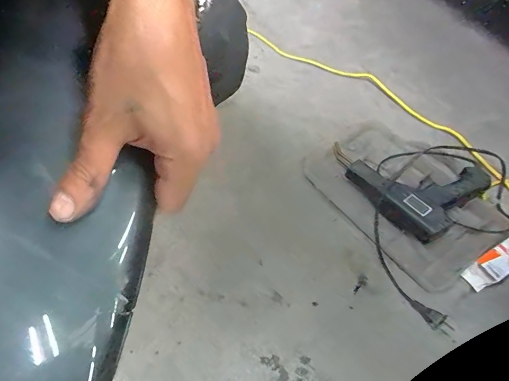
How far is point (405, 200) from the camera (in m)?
0.554
